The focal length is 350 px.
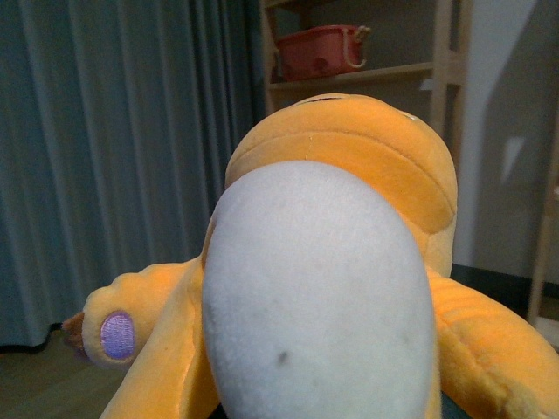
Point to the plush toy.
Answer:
(333, 263)

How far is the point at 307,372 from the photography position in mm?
80
